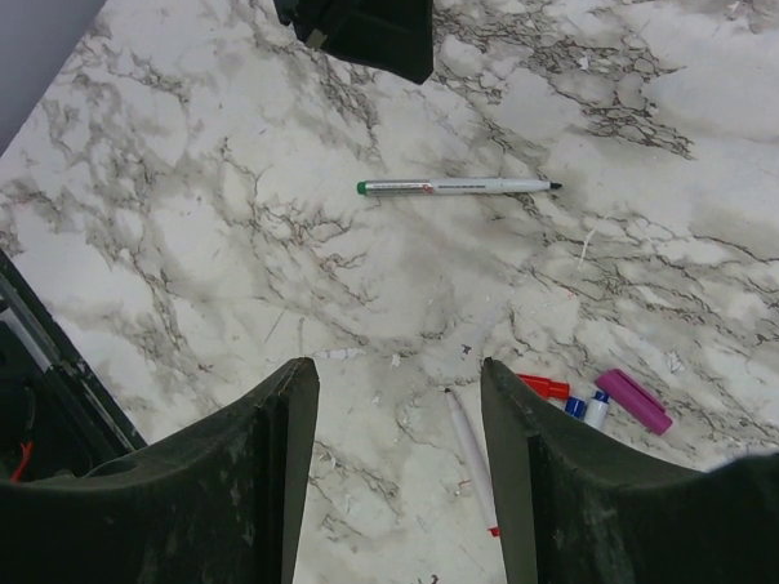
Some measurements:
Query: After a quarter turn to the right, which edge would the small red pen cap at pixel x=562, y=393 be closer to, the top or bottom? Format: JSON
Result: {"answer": "bottom"}
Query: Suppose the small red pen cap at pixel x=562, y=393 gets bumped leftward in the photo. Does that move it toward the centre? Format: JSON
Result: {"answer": "yes"}
